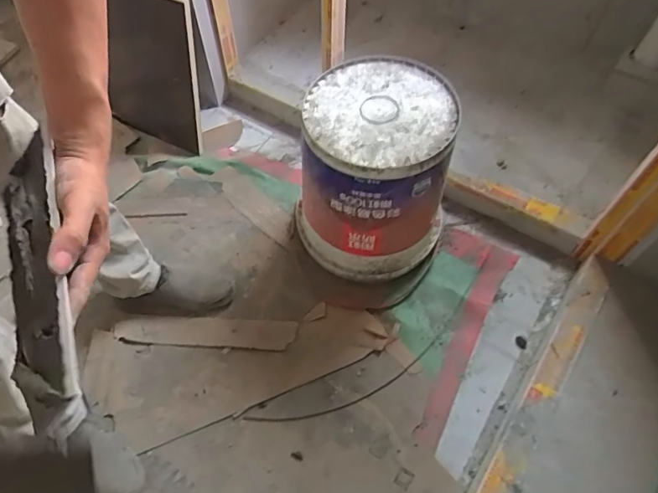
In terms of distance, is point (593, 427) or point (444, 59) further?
point (444, 59)

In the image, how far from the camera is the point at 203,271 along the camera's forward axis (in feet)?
3.65

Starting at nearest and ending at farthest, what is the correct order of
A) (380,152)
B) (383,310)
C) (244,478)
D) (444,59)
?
(380,152) < (244,478) < (383,310) < (444,59)

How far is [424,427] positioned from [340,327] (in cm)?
24.4

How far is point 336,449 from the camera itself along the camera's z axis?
954mm

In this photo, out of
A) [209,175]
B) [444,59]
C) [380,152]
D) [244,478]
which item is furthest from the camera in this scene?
[444,59]

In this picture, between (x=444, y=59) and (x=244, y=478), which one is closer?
(x=244, y=478)

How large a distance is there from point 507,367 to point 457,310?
144 mm

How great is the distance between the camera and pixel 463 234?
119.5 centimetres

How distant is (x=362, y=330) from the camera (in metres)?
1.05

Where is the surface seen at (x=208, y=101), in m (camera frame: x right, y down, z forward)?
(-0.343, -0.410, 1.370)

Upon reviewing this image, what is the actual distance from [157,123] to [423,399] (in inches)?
37.12

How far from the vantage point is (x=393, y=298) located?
1.10 m

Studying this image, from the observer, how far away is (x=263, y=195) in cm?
122.7

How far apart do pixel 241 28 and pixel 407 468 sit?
3.774 feet

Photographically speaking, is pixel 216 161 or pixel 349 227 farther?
pixel 216 161

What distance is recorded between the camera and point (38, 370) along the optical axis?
395 mm

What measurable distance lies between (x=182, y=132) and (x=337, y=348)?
2.284 feet

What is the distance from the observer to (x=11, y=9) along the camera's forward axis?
1.76 m

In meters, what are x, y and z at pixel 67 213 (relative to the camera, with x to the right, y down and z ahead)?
(-0.238, -0.031, 0.430)

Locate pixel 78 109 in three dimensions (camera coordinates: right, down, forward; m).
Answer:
(-0.245, -0.134, 0.459)

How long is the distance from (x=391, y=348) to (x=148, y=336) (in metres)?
0.51

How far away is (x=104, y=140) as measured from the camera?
476mm
